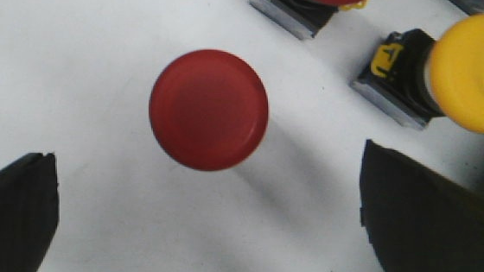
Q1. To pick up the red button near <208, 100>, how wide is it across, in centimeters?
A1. 3.7

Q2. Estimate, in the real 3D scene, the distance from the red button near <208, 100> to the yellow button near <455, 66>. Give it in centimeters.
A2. 7.9

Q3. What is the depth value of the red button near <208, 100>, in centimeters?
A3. 13.4

